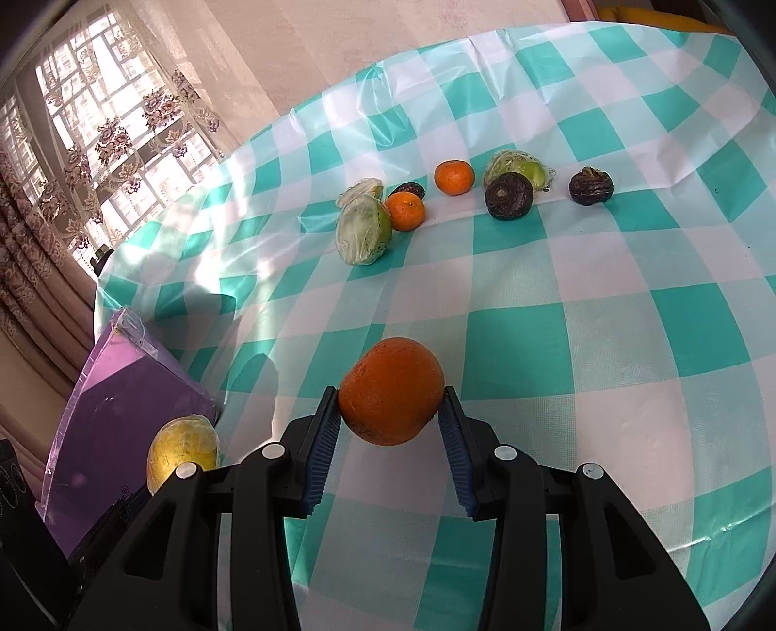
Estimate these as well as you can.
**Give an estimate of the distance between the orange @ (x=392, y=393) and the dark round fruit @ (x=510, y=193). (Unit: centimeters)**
Approx. 18.5 cm

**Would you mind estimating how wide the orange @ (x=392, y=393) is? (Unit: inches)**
Approx. 1.7 in

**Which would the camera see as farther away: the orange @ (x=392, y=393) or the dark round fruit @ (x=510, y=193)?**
The dark round fruit

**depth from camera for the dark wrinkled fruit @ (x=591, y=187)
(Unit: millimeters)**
Approx. 176 mm

